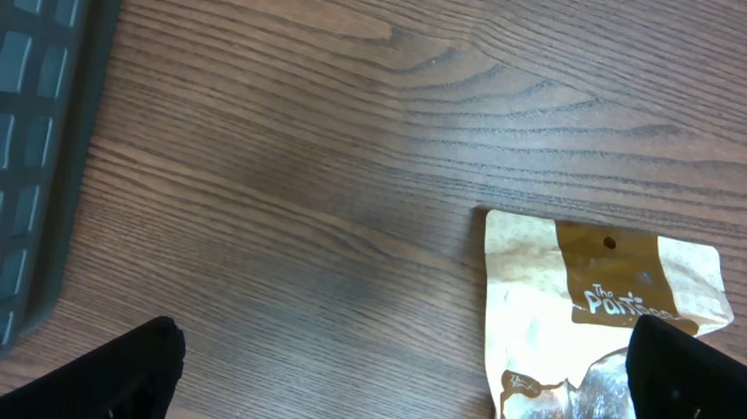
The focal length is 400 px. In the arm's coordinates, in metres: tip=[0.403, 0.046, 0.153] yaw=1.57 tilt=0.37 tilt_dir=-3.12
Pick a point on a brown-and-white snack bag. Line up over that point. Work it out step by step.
Brown-and-white snack bag: pixel (582, 277)
Where the gripper would land: (395, 229)
Error right in the image ~ 0.113 m
Error up in the image ~ -0.025 m
Image right, in the arm's axes = (cos(yaw), sin(yaw)) = (cos(1.57), sin(1.57)) = (0.001, 1.000)
Image up, in the arm's axes = (-sin(yaw), cos(yaw)) = (-1.000, 0.001)
Move = error right * image right + error up * image up = 0.113 * (0.001, 1.000) + (-0.025) * (-1.000, 0.001) = (0.025, 0.113) m
Goal = tip + move = (0.403, 0.046) + (0.025, 0.113) = (0.428, 0.159) m
Length of the move = sqrt(0.025**2 + 0.113**2) = 0.116 m
Lined up before moving (within 0.02 m)? 0.116 >= 0.02, so no
